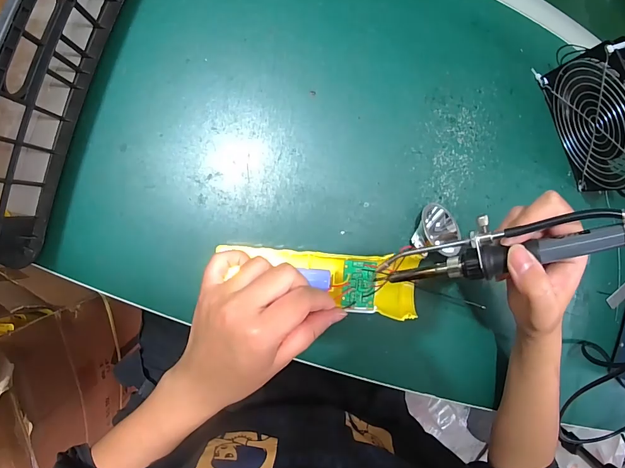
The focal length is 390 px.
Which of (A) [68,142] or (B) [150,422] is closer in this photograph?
(B) [150,422]

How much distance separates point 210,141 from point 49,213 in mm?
164

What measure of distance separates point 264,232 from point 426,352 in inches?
7.07

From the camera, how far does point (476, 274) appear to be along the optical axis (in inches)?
8.93

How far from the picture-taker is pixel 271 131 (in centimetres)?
31.3

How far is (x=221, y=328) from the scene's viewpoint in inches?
9.34

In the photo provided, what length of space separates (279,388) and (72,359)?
0.37 metres

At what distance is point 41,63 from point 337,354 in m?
0.34

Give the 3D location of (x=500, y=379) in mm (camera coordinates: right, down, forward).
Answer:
(194, 135, 331)

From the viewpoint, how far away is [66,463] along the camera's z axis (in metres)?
0.27

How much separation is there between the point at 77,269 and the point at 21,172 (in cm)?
11.1

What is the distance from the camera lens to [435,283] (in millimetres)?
324

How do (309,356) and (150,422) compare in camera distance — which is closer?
(150,422)

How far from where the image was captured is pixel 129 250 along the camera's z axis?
309mm

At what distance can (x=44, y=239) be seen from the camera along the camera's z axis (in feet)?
0.96

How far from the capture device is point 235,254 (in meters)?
0.28

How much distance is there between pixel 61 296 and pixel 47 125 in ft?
1.27

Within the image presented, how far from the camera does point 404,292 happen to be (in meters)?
0.32

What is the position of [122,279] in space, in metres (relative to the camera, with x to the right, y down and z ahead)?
(-0.168, 0.041, 0.313)

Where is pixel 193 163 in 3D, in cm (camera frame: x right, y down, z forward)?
(-9.8, -6.0, 30.8)
